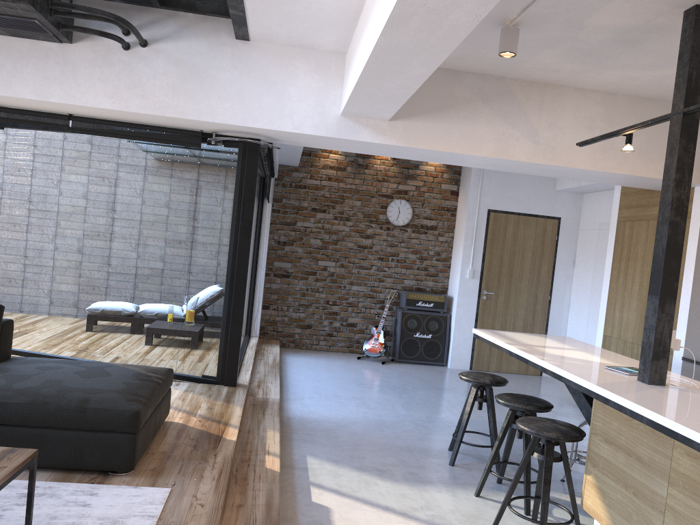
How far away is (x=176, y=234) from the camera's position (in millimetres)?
5110

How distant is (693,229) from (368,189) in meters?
4.15

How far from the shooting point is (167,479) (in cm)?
305

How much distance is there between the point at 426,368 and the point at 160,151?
436 cm

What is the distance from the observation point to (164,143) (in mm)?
4819

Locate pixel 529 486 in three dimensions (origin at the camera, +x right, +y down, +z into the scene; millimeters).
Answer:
(1064, 1272, 3595)

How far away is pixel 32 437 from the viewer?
2948 mm

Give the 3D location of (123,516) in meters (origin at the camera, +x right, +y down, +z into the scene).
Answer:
(-0.97, 1.05, 2.60)

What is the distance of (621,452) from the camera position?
8.99 feet

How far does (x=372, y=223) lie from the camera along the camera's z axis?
26.9 ft

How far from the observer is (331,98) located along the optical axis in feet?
14.7

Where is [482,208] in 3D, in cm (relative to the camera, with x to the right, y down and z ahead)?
(173, -82, 789)

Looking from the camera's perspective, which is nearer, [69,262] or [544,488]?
[544,488]

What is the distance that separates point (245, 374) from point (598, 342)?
11.9 ft

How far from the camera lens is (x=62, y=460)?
9.75 ft

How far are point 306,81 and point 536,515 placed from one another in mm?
3272

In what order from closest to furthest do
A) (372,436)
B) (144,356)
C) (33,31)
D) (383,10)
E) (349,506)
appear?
(383,10), (349,506), (33,31), (372,436), (144,356)

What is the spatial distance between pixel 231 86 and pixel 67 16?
112cm

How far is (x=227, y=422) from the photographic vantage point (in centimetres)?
407

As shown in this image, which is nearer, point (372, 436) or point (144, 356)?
point (372, 436)

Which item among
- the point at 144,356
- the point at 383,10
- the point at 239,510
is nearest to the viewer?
the point at 383,10

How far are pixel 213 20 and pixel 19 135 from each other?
226 centimetres

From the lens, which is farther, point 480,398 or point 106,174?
point 106,174
